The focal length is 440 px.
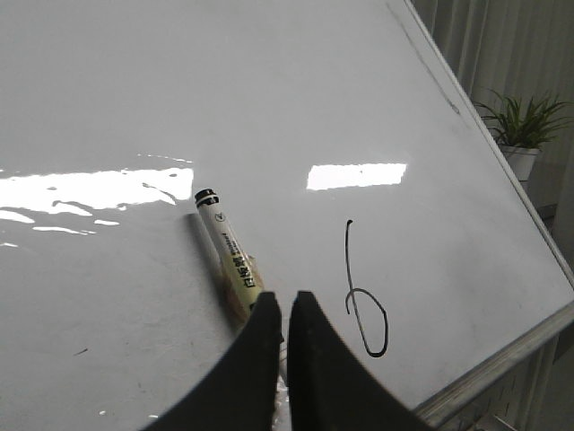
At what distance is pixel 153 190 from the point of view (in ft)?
0.958

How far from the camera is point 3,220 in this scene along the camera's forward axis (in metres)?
0.233

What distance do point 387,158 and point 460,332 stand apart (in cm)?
18.1

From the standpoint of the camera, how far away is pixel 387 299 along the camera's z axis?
1.197ft

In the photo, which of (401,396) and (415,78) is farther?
(415,78)

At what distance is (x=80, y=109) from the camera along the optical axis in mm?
287

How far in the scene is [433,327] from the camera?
1.258 feet

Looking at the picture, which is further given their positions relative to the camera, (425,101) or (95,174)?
(425,101)

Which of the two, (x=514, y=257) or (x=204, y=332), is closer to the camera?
(x=204, y=332)

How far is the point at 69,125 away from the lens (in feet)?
0.913

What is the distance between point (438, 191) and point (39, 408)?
1.367ft

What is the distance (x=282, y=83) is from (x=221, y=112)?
93 mm

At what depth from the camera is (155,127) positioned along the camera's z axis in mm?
316

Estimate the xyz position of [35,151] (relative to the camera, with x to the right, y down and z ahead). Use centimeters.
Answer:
(-14.6, -2.7, 25.9)

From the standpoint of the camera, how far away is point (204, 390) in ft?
0.231

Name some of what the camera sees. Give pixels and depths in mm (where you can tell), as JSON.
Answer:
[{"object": "potted plant", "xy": [520, 127]}, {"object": "marker", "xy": [224, 247], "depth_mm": 276}]

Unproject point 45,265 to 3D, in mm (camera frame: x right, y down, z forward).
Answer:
(-127, 35, 234)

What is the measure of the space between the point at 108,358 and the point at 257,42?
317mm
